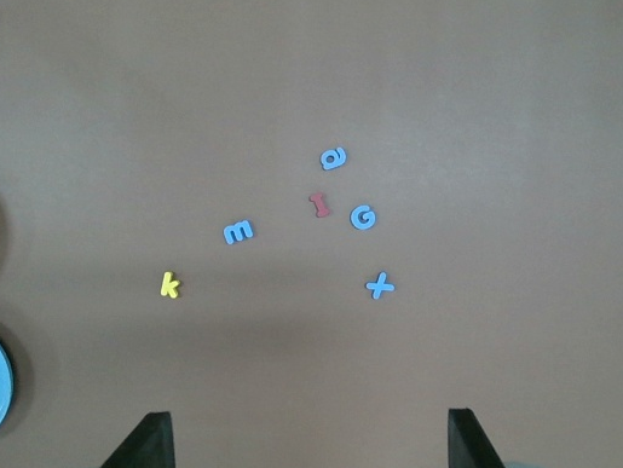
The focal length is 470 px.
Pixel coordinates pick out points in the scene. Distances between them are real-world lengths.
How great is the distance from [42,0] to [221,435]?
24.92 inches

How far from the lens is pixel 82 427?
679 millimetres

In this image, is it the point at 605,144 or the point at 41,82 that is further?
the point at 41,82

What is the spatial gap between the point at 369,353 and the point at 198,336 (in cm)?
23.7

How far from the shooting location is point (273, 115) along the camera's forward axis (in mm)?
627

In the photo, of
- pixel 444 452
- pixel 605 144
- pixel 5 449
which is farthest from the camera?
pixel 5 449

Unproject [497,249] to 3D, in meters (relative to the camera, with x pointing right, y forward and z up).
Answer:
(0.251, 0.614, -0.021)

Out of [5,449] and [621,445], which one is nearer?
[621,445]

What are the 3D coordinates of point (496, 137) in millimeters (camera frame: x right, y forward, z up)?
(244, 605, 127)

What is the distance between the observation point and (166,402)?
2.186 ft

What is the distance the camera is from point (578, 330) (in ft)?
2.01

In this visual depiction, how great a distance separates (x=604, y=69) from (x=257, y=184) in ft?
1.57

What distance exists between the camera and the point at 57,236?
662 millimetres

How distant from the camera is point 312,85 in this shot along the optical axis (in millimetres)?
620

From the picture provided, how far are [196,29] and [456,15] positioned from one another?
0.34 meters

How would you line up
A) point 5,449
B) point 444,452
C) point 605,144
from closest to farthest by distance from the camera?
point 605,144
point 444,452
point 5,449

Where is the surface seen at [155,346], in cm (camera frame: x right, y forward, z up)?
(-21.7, 66.2, -15.7)

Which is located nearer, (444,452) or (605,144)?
(605,144)

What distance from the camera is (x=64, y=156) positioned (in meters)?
0.65

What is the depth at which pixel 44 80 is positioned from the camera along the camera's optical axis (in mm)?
648

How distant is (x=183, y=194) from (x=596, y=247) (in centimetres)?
56.2

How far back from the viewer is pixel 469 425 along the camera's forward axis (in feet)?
0.42

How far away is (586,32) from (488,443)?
0.64 m
